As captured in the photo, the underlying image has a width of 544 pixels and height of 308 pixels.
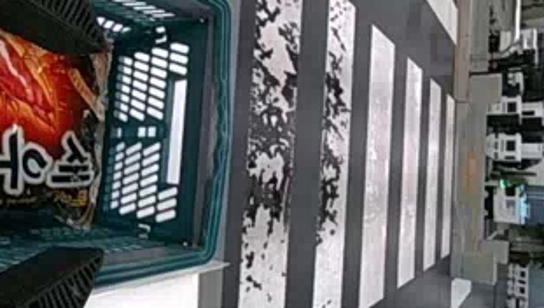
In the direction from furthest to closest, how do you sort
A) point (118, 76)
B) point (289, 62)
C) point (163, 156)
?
point (289, 62), point (118, 76), point (163, 156)

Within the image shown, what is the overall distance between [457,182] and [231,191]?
5176 mm

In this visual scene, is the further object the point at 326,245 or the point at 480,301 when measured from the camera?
the point at 480,301

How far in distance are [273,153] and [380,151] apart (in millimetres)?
1564

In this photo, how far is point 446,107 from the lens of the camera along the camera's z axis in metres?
5.297

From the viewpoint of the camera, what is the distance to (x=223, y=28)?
295 mm

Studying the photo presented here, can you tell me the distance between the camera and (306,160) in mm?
2234

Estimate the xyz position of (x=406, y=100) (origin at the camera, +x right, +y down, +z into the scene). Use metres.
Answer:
(1.308, -0.525, 3.820)

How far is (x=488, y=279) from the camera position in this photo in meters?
5.684

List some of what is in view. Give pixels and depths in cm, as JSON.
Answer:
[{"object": "crate", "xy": [216, 135], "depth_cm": 28.0}]

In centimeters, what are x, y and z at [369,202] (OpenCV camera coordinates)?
(76.7, 38.1, 307.7)

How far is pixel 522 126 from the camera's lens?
8.108 metres

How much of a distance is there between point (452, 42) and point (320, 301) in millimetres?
4606

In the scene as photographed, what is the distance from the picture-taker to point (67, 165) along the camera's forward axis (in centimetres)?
29.2

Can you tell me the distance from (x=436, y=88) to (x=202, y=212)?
16.468 ft

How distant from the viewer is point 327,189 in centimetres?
246.7

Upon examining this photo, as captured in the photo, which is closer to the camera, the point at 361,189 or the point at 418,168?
the point at 361,189

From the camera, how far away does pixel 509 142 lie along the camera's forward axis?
7921mm
